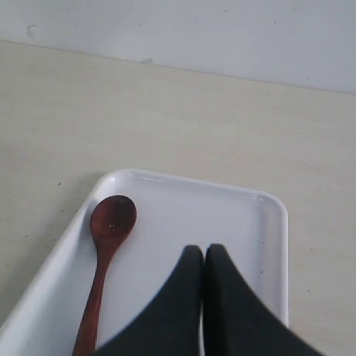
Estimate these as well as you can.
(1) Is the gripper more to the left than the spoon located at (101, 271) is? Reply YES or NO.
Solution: NO
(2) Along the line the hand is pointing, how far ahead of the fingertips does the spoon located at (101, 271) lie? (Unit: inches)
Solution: 6.9 in
